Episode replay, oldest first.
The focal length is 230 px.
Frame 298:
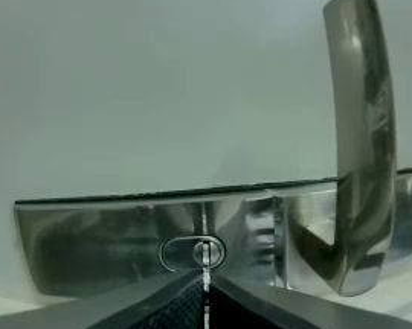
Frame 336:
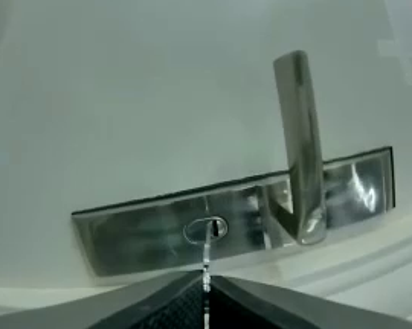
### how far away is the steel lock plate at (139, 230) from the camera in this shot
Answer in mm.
Approximately 206 millimeters.

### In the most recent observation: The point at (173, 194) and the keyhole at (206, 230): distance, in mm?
Approximately 46 millimeters.

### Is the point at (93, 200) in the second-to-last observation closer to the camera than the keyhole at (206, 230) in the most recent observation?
Yes.

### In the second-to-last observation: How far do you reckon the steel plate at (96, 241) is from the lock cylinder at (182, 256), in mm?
Approximately 57 millimeters.

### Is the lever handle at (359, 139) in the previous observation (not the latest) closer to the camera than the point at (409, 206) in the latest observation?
Yes.

